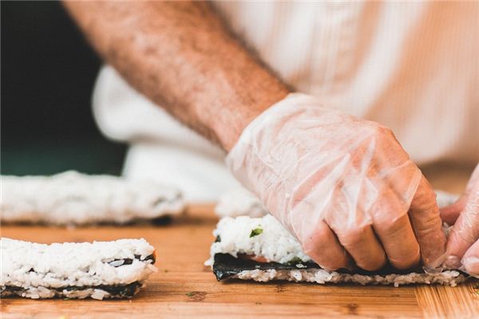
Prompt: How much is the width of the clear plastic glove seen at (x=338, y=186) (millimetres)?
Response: 105 millimeters

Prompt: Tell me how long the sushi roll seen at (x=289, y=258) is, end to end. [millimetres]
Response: 195 millimeters

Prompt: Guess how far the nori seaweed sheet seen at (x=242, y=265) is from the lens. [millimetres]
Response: 785 millimeters

